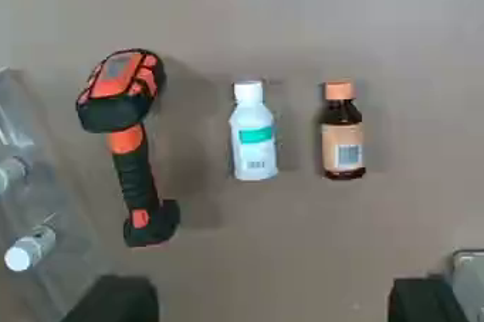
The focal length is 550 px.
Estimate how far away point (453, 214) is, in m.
0.610
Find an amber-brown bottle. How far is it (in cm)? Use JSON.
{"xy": [341, 118], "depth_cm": 55.4}
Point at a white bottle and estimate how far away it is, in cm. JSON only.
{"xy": [250, 121], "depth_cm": 55.3}
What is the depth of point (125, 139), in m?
0.517
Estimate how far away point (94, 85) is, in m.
0.519
